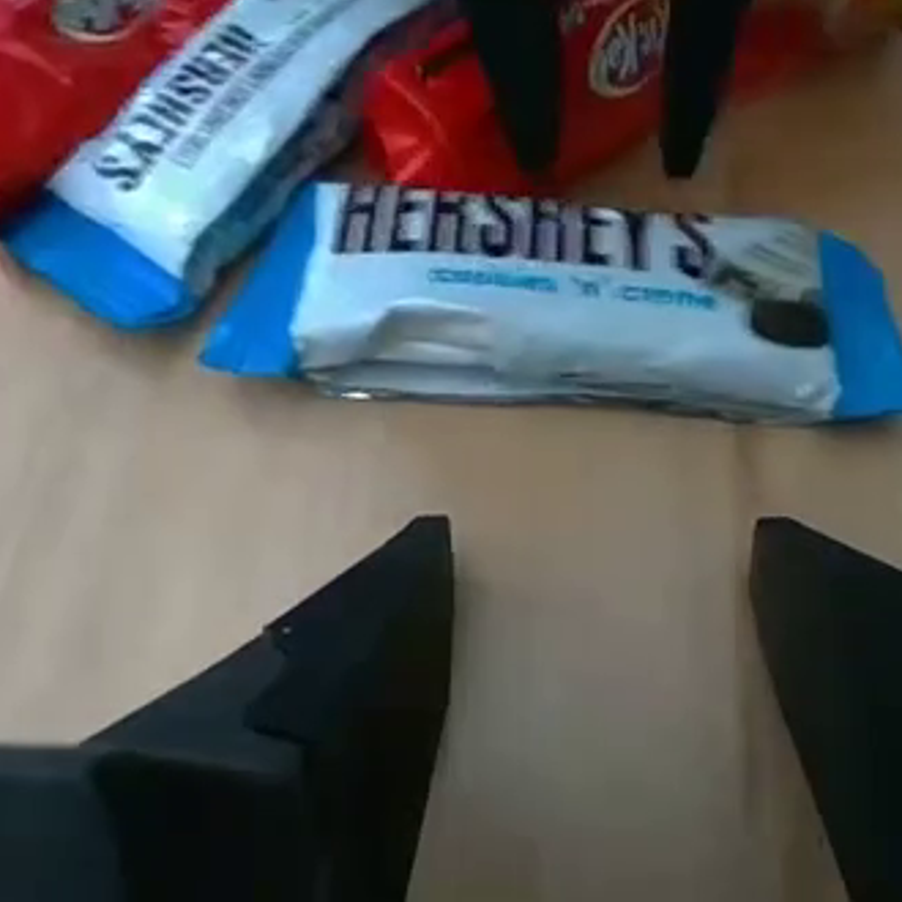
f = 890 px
To point right at the candy near (435, 296), the image-frame shift for the gripper is up.
To bring the tool in line with the candy near (435, 296), nudge it left.
